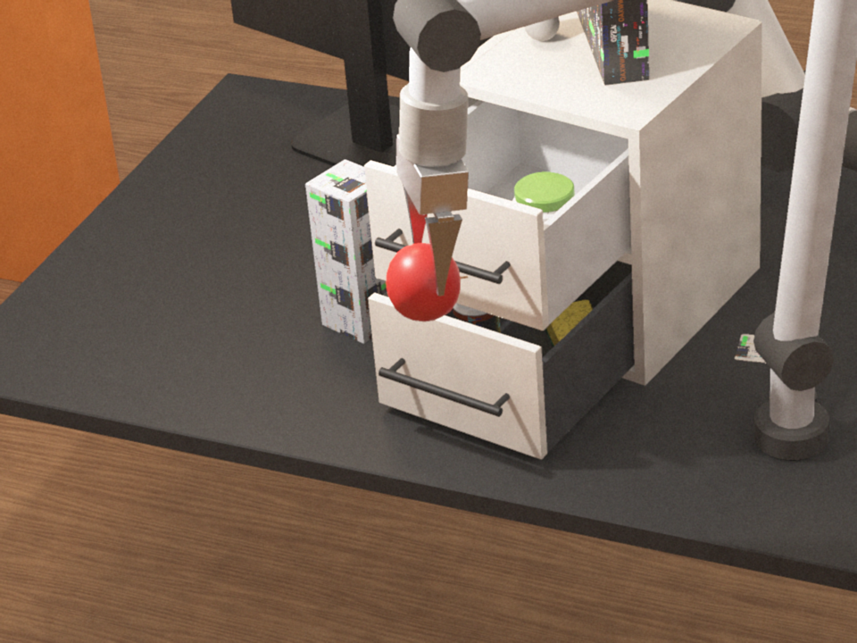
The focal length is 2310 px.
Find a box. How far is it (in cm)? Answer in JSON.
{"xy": [344, 249], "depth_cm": 279.4}
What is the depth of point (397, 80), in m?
4.90
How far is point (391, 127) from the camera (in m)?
3.23
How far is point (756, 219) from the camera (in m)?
2.89
